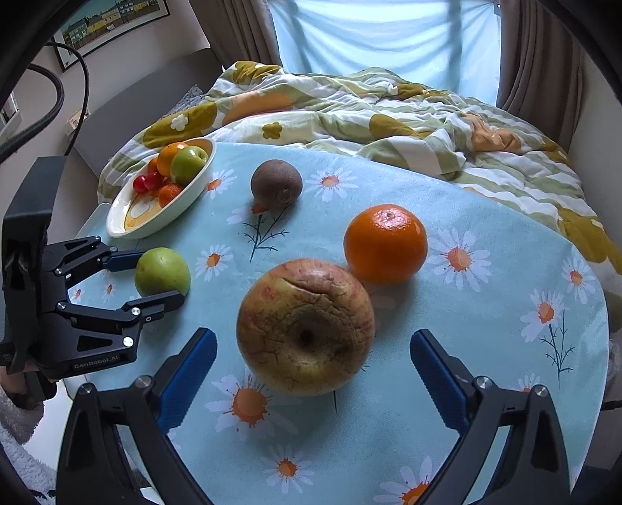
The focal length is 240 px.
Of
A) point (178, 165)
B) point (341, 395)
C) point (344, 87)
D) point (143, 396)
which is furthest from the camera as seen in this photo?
point (344, 87)

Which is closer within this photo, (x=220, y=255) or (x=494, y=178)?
(x=220, y=255)

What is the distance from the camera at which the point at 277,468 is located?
0.111m

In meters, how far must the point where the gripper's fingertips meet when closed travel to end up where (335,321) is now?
0.033

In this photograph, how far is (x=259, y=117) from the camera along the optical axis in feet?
2.215

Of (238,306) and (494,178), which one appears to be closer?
(238,306)

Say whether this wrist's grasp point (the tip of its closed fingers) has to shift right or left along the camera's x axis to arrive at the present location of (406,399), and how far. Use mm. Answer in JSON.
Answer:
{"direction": "right", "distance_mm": 58}

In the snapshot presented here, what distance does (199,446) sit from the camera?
122 mm

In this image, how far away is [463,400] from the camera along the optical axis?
0.060m

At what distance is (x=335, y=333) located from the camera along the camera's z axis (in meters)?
0.100

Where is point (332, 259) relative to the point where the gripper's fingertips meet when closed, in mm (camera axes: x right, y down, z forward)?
(15, -41, 57)

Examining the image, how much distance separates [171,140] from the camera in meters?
0.722

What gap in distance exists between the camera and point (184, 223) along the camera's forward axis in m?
0.250

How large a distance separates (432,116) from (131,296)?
904 mm

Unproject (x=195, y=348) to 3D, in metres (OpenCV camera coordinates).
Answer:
(-0.051, 0.037, 0.092)

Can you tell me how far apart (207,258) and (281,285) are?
14.1 cm

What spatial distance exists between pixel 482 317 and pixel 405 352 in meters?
0.066

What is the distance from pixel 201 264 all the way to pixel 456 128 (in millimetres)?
671

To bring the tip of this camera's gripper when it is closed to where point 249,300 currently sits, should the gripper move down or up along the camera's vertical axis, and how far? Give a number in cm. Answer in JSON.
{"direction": "up", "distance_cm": 2.0}

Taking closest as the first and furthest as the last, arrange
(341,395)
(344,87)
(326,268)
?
(326,268) → (341,395) → (344,87)

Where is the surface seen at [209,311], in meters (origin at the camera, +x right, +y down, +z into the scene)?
(-0.084, 0.038, 0.181)

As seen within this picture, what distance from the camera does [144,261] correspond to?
16.2 centimetres

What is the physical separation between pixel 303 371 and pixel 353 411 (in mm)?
59

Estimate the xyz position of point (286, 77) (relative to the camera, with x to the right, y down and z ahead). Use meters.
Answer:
(-0.094, -0.689, 0.675)

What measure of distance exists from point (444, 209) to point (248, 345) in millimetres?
198

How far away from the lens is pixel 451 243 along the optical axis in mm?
174

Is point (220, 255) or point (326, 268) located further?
point (220, 255)
